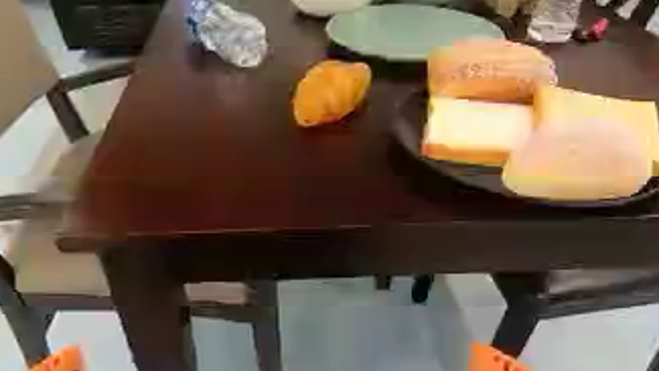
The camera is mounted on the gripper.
Q: If the plastic bottle @ (228, 31) slid steadily rightward across the picture while the golden croissant stayed put, would their side-to-side gap shrink at first?
A: Yes.
Q: Which side of the plastic bottle @ (228, 31) would I tap, right or left as seen in the image, to move it closer to the golden croissant?
A: Left.
